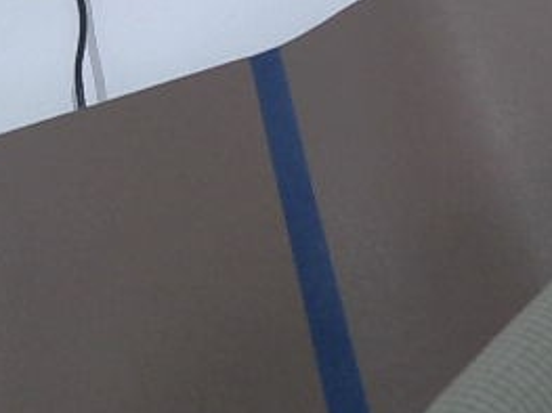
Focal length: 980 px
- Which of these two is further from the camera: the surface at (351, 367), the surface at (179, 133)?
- Of the surface at (351, 367) and the surface at (179, 133), the one with the larger depth is the surface at (179, 133).
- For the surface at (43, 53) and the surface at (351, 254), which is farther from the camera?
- Seen from the camera, of the surface at (43, 53) and the surface at (351, 254) the further one is the surface at (43, 53).
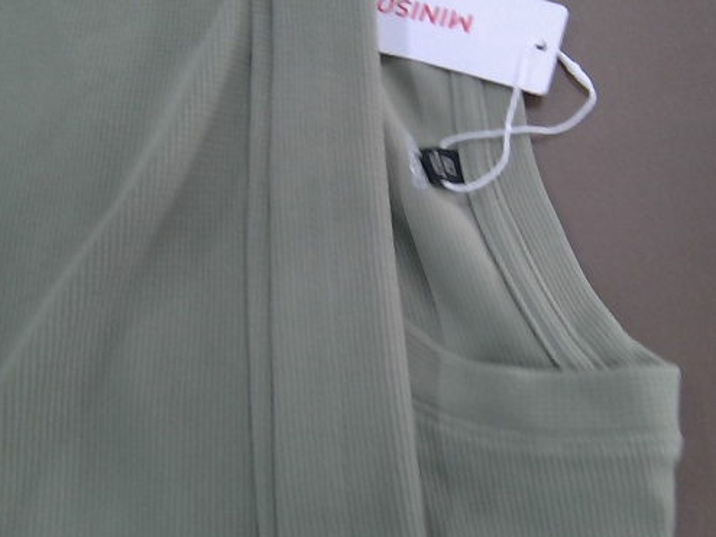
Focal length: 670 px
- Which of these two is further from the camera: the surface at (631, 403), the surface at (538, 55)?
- Of the surface at (631, 403) and the surface at (538, 55), the one with the larger depth is the surface at (538, 55).
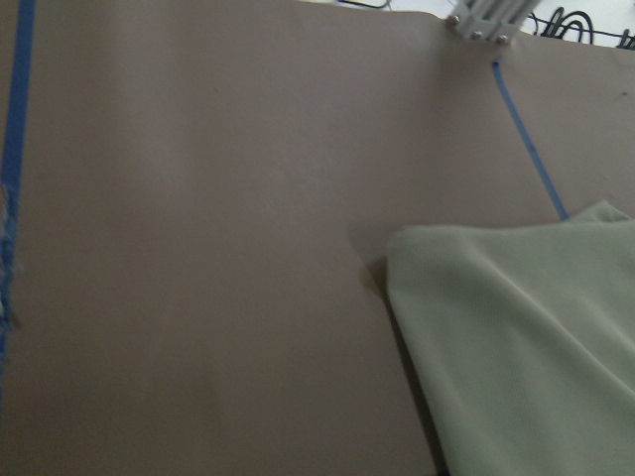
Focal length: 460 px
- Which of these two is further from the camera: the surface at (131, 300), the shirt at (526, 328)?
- Of the surface at (131, 300) and the shirt at (526, 328), the one with the larger depth is the shirt at (526, 328).
